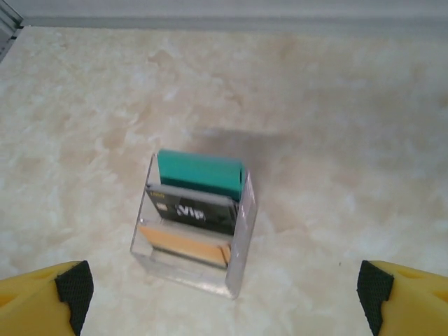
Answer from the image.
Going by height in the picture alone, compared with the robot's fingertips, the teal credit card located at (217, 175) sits higher.
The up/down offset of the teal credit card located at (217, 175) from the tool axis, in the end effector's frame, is 4.0 centimeters down.
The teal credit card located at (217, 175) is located 16.1 centimeters from the end effector's fingertips.
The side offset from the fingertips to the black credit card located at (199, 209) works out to 2.2 centimeters left.
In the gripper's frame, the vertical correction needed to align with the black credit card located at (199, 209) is 7.1 centimeters down.
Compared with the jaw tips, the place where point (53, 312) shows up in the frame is lower.
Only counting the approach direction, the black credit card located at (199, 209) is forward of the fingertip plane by 14.5 centimeters.
